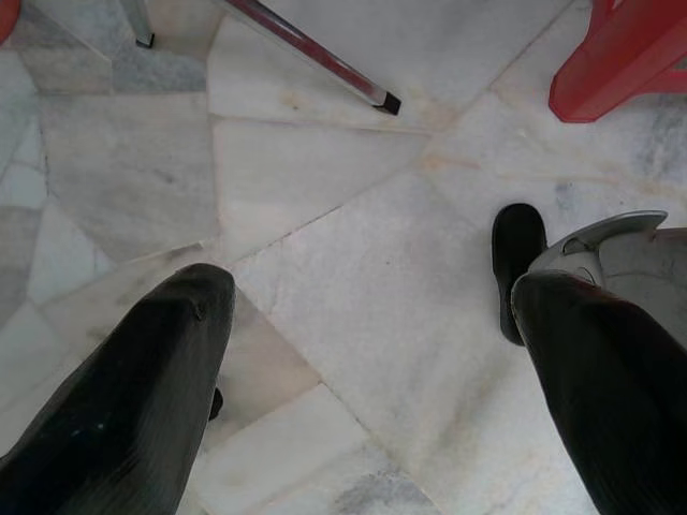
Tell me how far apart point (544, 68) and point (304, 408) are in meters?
0.609

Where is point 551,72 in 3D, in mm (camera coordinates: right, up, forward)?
(280, 257, 600)

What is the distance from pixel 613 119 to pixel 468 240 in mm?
252

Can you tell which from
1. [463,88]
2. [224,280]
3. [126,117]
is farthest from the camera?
[126,117]

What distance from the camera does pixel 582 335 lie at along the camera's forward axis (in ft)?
0.244

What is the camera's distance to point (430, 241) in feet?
2.098

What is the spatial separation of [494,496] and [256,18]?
27.44 inches

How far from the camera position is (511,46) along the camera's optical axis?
0.608 meters

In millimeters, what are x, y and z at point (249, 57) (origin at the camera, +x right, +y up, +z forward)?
(-153, 311, 672)

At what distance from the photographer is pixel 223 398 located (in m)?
0.704

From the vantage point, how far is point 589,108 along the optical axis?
1.797 feet

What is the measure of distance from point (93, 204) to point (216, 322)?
0.771m

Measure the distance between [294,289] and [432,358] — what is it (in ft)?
0.761

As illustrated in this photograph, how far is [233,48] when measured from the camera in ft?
2.220

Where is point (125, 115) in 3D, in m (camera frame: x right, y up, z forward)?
(-0.370, 0.236, 0.717)

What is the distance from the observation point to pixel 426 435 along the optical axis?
2.138ft

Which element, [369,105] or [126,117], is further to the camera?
[126,117]

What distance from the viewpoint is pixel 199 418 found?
0.080m

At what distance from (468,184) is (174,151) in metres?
0.465

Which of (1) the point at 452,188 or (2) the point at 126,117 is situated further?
(2) the point at 126,117

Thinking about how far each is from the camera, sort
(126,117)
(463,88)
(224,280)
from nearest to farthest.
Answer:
1. (224,280)
2. (463,88)
3. (126,117)

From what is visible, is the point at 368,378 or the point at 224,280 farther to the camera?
the point at 368,378

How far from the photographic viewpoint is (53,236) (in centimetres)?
75.2
